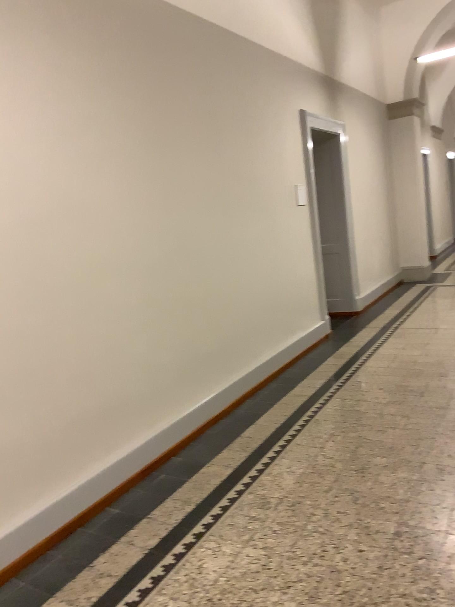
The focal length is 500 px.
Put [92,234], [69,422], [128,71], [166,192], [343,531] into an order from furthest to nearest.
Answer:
[166,192] → [128,71] → [92,234] → [69,422] → [343,531]

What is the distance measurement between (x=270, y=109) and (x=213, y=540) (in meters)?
3.78

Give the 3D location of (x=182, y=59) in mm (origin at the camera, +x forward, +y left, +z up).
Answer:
(3570, 312, 1685)

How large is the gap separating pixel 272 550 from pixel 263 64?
160 inches

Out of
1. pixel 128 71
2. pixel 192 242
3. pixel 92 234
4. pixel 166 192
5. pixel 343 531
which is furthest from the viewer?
pixel 192 242

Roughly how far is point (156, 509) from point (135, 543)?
26 centimetres

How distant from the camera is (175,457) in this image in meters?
3.23

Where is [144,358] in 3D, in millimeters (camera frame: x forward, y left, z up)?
(3154, 513, -384)

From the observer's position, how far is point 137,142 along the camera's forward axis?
10.3 feet

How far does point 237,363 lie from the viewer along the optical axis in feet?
13.4

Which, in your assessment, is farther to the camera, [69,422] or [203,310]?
[203,310]

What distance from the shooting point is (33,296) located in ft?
8.11

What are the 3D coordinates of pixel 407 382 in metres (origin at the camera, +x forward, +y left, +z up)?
(4.04, -1.46, -0.68)

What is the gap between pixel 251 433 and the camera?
347 cm

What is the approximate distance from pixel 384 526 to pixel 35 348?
185 centimetres

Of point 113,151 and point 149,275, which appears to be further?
point 149,275

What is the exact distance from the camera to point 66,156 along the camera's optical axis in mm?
2668

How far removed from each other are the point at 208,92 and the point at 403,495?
120 inches

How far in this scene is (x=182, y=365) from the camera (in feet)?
11.4

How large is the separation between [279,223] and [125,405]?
8.27 ft

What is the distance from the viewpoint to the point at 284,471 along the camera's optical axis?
2912 millimetres

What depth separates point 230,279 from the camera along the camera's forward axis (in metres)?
4.03

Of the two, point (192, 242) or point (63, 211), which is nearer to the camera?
point (63, 211)
